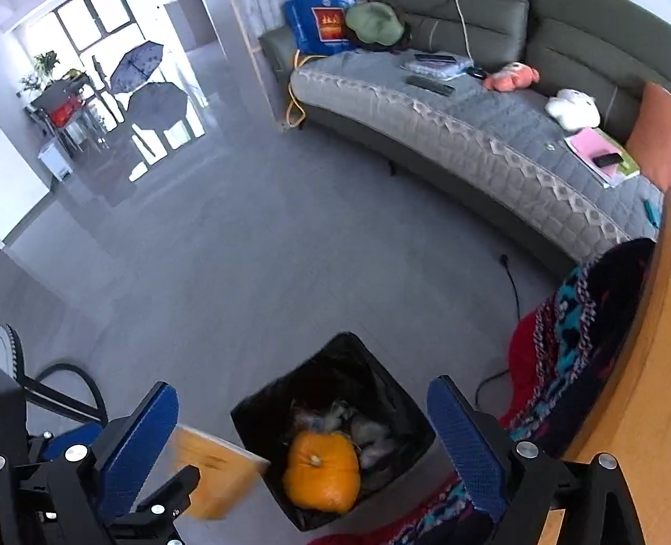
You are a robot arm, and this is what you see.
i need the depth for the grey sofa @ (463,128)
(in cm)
80.2
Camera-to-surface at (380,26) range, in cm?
111.1
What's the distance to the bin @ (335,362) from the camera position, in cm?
73.0
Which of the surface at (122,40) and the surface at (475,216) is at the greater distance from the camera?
surface at (122,40)
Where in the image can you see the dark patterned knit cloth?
(569,340)
